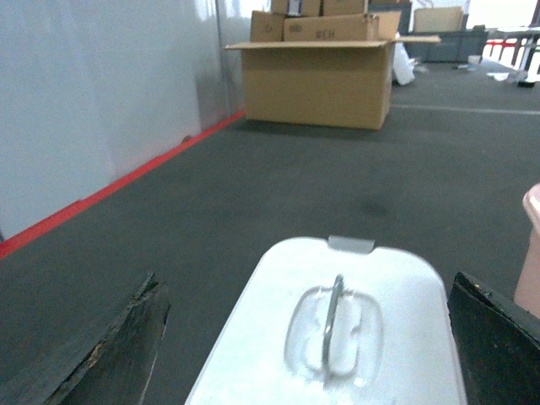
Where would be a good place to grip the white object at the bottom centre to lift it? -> By the grey bar across its recess
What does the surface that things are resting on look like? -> A flat, dark grey surface
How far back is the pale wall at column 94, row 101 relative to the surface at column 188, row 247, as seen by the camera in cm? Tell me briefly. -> Estimated 18.5 cm.
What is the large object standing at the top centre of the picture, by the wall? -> An open cardboard box
